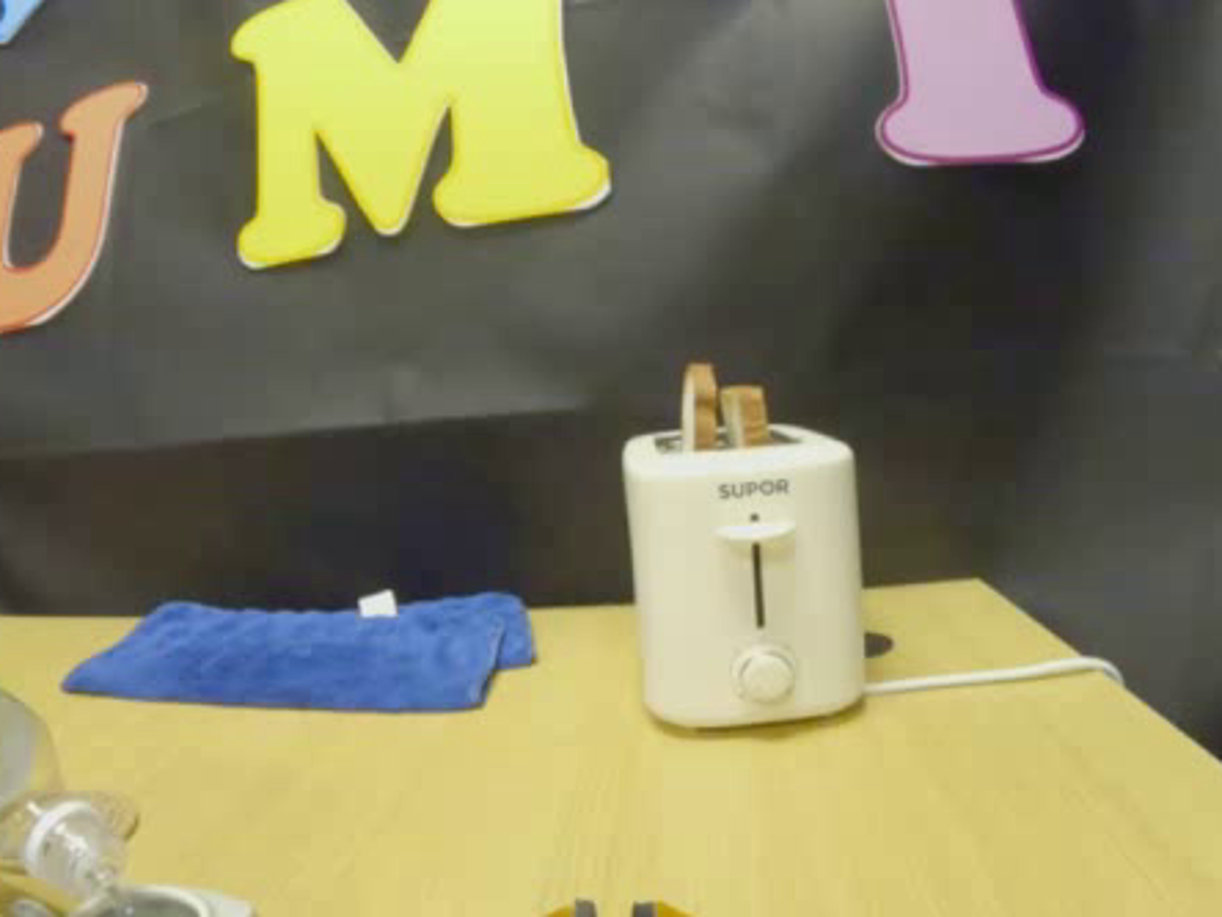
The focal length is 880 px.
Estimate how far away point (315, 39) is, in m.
0.656
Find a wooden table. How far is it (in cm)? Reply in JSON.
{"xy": [1060, 890], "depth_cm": 25.9}
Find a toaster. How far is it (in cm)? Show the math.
Pixel: (747, 574)
Opposite edges: (630, 554), (861, 535)
Apparent size = sqrt((861 - 630)**2 + (554 - 535)**2) = 232 px
True size ~ 11.9 cm
Depth = focal length * true size / apparent size = 880 * 11.9 / 232 = 45.1 cm
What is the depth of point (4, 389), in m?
0.768
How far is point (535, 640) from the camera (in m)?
0.650
